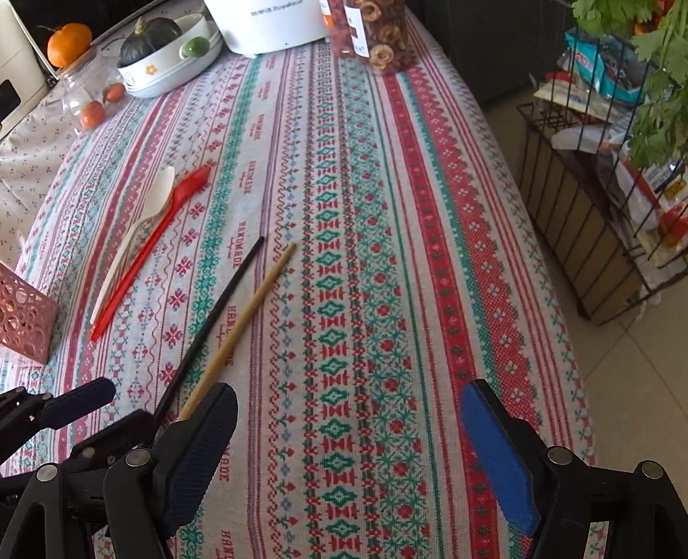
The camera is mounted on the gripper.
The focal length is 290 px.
Q: Estimate depth: the spot at [159, 238]. In centimetres, please.
A: 27.9
Q: Need depth of the spot at [225, 496] from the camera. In centimetres, please.
A: 16.3
Q: Work out how far the spot at [117, 30] is from the camera's viewpoint. In centimetres, please.
A: 44.2
Q: Work out how far the spot at [225, 496] is from the spot at [85, 251]. In centimetres, please.
A: 29.6
Q: By how much does the camera's distance to the spot at [350, 260] exceed its distance to the spot at [335, 384] in centimetres?
A: 3.9
Q: Now determine: the spot at [165, 365] or the spot at [85, 251], which is farther from the camera?
A: spot at [85, 251]
